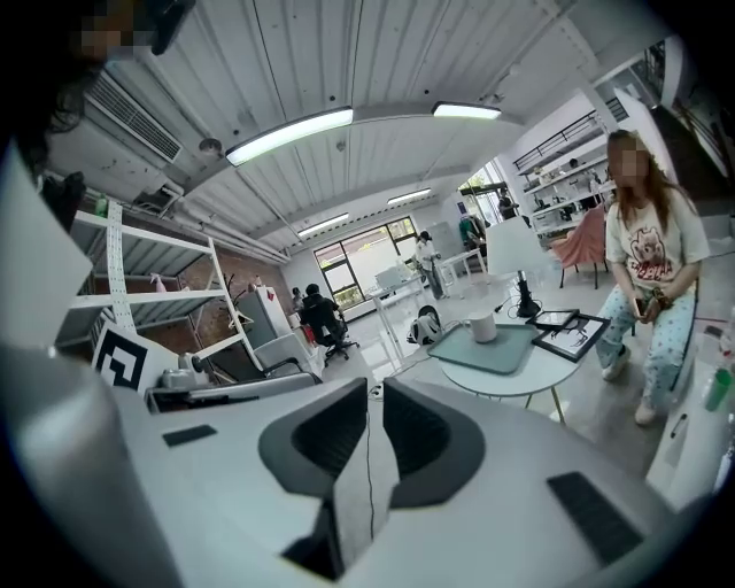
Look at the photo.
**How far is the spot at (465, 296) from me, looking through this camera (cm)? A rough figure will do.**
308 cm

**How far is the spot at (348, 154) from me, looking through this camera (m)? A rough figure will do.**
2.20 m

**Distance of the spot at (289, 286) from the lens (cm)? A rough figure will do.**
458 cm

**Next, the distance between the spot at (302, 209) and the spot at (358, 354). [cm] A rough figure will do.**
297 cm

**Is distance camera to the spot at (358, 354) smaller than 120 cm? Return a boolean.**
false

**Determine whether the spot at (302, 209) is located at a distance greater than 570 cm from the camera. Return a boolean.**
false

